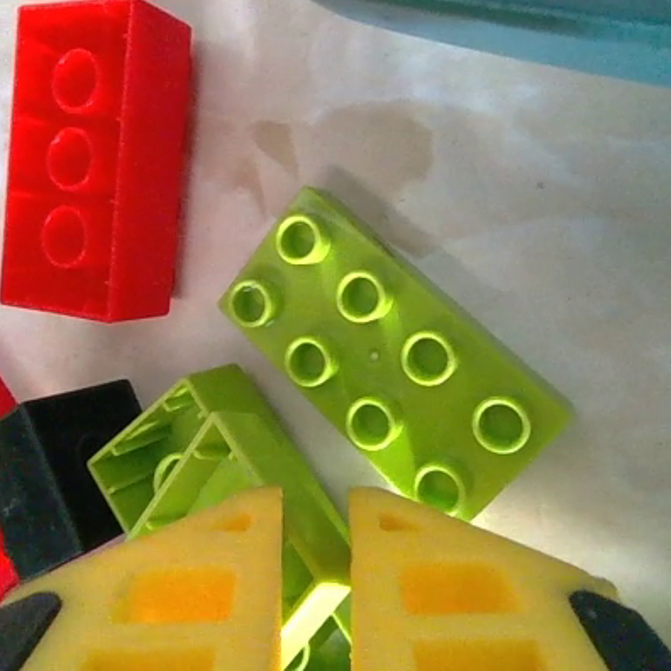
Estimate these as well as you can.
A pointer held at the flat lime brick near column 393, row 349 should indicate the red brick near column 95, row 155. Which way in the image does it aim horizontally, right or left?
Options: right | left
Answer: left
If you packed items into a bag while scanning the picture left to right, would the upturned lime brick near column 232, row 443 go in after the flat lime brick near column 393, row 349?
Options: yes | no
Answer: no
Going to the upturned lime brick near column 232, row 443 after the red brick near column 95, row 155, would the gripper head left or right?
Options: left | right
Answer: right
